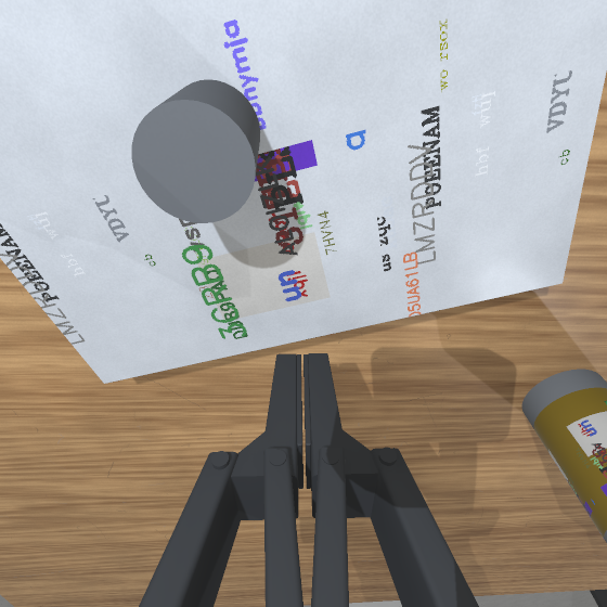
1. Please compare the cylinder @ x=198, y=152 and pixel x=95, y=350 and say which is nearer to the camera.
cylinder @ x=198, y=152
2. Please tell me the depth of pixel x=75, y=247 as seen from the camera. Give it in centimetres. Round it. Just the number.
14
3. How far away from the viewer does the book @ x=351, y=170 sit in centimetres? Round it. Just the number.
13
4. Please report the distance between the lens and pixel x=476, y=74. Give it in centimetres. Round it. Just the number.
12
